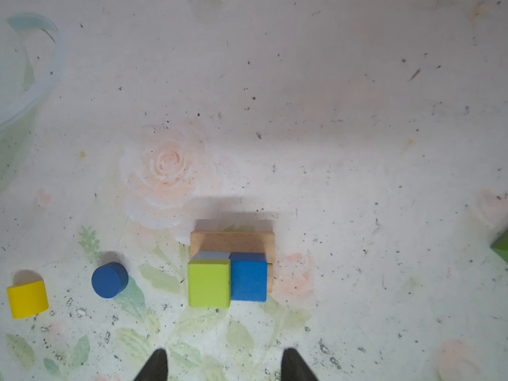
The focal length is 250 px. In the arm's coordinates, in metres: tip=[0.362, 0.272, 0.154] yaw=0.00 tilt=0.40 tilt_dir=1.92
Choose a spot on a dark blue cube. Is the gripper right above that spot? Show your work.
Dark blue cube: at (248, 276)
Spot straight below the gripper: (240, 279)
Offset right in the image ≈ 0.006 m
Offset up in the image ≈ 0.003 m
Image right, in the arm's axes = (cos(yaw), sin(yaw)) = (cos(0.00), sin(0.00)) = (1.000, 0.000)
Image up, in the arm's axes = (-sin(yaw), cos(yaw)) = (0.000, 1.000)
Move = offset right × image right + offset up × image up = 0.006 × (1.000, 0.000) + 0.003 × (0.000, 1.000) = (0.006, 0.003) m
Target = tip + move = (0.362, 0.272) + (0.006, 0.003) = (0.368, 0.275) m
Distance to move = √(0.006² + 0.003²) = 0.007 m
Lined up (within 0.02 m)? 0.007 < 0.02, so yes
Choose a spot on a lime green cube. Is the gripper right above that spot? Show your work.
Lime green cube: at (208, 282)
Spot straight below the gripper: (240, 279)
Offset right in the image ≈ -0.021 m
Offset up in the image ≈ 0.002 m
Image right, in the arm's axes = (cos(yaw), sin(yaw)) = (cos(0.00), sin(0.00)) = (1.000, 0.000)
Image up, in the arm's axes = (-sin(yaw), cos(yaw)) = (0.000, 1.000)
Move = offset right × image right + offset up × image up = -0.021 × (1.000, 0.000) + 0.002 × (0.000, 1.000) = (-0.021, 0.002) m
Target = tip + move = (0.362, 0.272) + (-0.021, 0.002) = (0.341, 0.274) m
Distance to move = √((-0.021)² + 0.002²) = 0.021 m
Lined up (within 0.02 m)? 0.021 ≥ 0.02, so no
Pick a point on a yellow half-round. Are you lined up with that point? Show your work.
Yellow half-round: at (27, 298)
Spot straight below the gripper: (240, 279)
Offset right in the image ≈ -0.215 m
Offset up in the image ≈ -0.034 m
Image right, in the arm's axes = (cos(yaw), sin(yaw)) = (cos(0.00), sin(0.00)) = (1.000, 0.000)
Image up, in the arm's axes = (-sin(yaw), cos(yaw)) = (0.000, 1.000)
Move = offset right × image right + offset up × image up = -0.215 × (1.000, 0.000) + (-0.034) × (0.000, 1.000) = (-0.215, -0.034) m
Target = tip + move = (0.362, 0.272) + (-0.215, -0.034) = (0.147, 0.238) m
Distance to move = √((-0.215)² + (-0.034)²) = 0.218 m
Lined up (within 0.02 m)? 0.218 ≥ 0.02, so no
